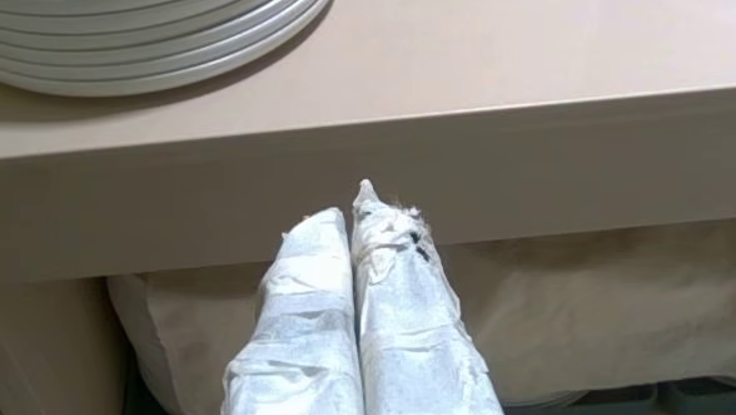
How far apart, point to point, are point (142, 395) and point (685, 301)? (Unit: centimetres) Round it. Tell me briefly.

The Euclidean distance from point (142, 395) to point (685, 301) measures 53 centimeters.

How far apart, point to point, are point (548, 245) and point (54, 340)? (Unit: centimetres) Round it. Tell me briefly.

The Euclidean distance from point (548, 245) to point (54, 340) measures 41 centimeters.

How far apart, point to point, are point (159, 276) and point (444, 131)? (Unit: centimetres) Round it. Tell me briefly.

The Euclidean distance from point (159, 276) to point (444, 131) measures 33 centimeters.

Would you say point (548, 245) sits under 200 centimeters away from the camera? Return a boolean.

True

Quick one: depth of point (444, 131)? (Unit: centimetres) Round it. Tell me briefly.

Point (444, 131) appears at a camera distance of 41 centimeters.

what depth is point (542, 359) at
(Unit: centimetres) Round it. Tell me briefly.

Point (542, 359) lies at roughly 74 centimeters from the camera.

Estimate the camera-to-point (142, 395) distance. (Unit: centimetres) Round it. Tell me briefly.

Seen from the camera, point (142, 395) lies at a depth of 81 centimeters.

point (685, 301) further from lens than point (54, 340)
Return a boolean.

True

